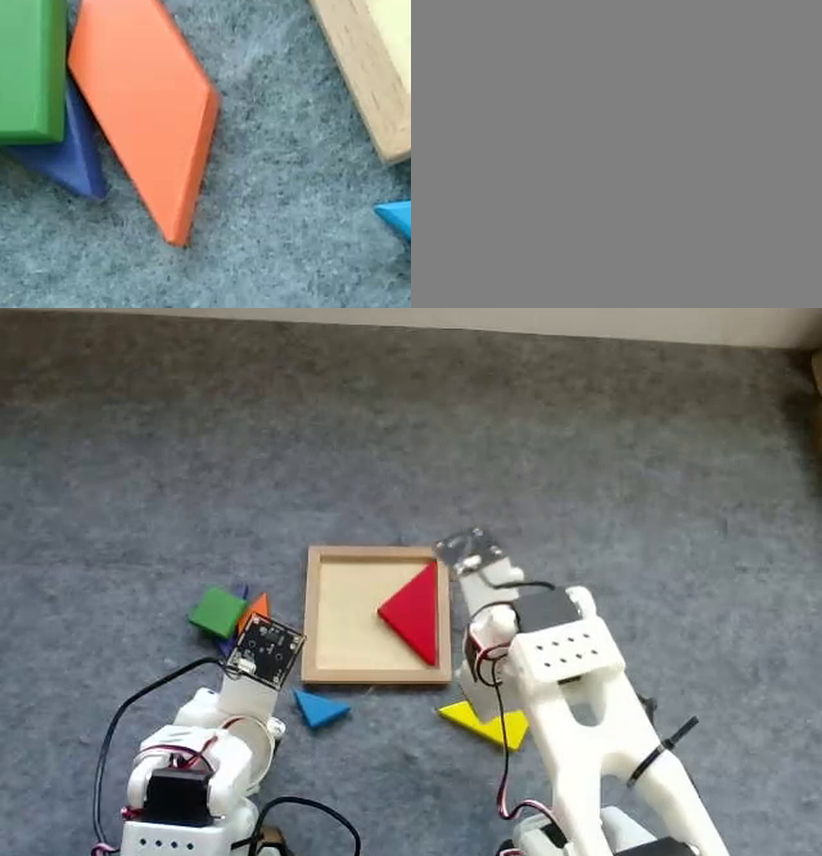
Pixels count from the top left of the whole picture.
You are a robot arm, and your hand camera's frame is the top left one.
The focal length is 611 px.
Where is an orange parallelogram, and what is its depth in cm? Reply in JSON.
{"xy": [141, 80], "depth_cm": 12.9}
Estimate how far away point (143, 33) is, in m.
0.129
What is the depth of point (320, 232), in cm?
12.8
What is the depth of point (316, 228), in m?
0.128
